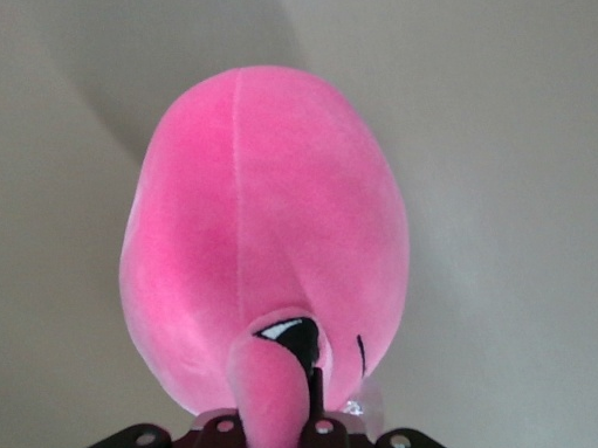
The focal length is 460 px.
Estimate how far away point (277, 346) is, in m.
0.147
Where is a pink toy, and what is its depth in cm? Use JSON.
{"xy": [266, 250], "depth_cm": 17.5}
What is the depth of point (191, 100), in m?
0.205
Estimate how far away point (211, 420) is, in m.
0.123
